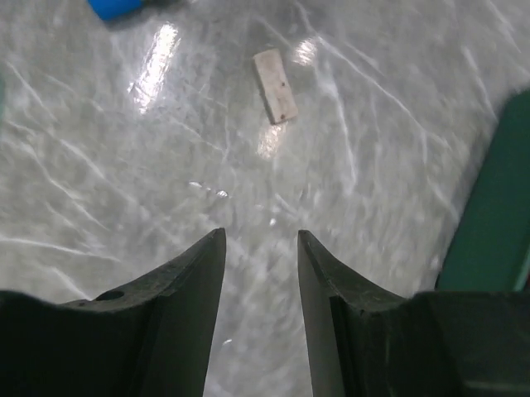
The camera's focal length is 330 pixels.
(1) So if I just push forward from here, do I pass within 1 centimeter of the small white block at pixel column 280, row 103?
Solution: No
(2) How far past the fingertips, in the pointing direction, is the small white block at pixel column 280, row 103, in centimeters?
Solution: Approximately 13.7 centimeters
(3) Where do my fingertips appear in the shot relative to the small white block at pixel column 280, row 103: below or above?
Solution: Below
